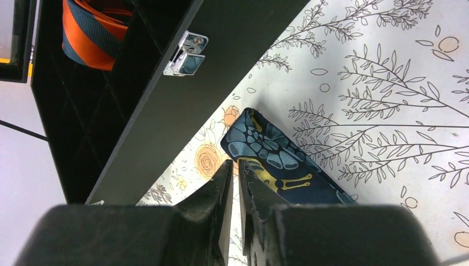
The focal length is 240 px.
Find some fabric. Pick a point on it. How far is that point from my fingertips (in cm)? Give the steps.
Where the fingertips would meet: at (235, 165), depth ≈ 14.9 cm
Fabric: at (95, 29), depth ≈ 19.6 cm
Ahead = object depth - fingertip depth = 19.6 - 14.9 = 4.7 cm
Right of the fingertips ≈ -11.6 cm
Down from the fingertips ≈ -10.7 cm
Total distance = √(ahead² + right² + down²) = √(4.7² + (-11.6)² + (-10.7)²) = 16.5 cm
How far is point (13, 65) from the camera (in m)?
0.348
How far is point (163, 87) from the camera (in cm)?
15.2
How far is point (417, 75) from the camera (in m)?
0.124
